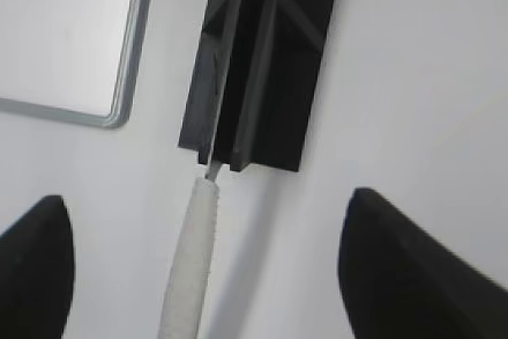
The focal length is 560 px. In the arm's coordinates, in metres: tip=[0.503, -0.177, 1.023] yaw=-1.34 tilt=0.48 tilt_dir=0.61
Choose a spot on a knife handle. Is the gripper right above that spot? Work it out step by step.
Knife handle: at (189, 286)
Spot straight below the gripper: (272, 168)
Gap right in the image ~ -0.023 m
Gap up in the image ~ -0.035 m
Image right, in the arm's axes = (cos(yaw), sin(yaw)) = (cos(-1.34), sin(-1.34)) = (0.229, -0.973)
Image up, in the arm's axes = (-sin(yaw), cos(yaw)) = (0.973, 0.229)
Move = gap right * image right + gap up * image up = -0.023 * (0.229, -0.973) + (-0.035) * (0.973, 0.229) = (-0.039, 0.014) m
Goal = tip + move = (0.503, -0.177) + (-0.039, 0.014) = (0.464, -0.163) m
Length of the move = sqrt((-0.039)**2 + 0.014**2) = 0.041 m
Lined up (within 0.02 m)? 0.041 >= 0.02, so no
